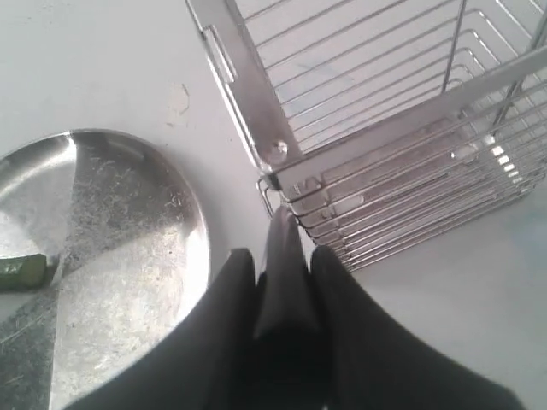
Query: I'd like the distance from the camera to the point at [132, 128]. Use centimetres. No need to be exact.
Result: 40 centimetres
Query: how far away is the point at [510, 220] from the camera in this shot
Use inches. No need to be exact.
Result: 12 inches
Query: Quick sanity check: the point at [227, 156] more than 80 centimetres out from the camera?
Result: no
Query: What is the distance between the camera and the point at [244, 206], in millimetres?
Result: 352 millimetres
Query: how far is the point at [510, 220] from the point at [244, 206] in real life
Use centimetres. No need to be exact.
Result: 20 centimetres
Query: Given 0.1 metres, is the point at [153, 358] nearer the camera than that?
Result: yes
